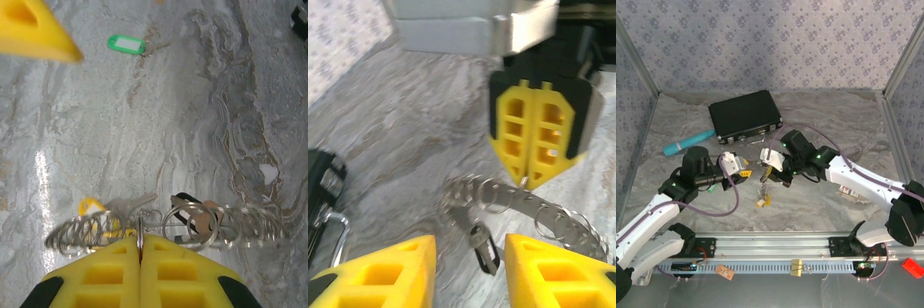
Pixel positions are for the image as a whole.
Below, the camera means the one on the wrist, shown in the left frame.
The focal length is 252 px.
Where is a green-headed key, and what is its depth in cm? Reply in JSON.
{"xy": [126, 44], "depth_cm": 30.9}
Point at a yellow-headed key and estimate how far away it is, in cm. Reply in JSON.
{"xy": [88, 207], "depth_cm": 25.5}
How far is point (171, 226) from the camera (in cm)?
24.5
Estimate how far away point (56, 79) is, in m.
0.302
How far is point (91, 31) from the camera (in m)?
0.321
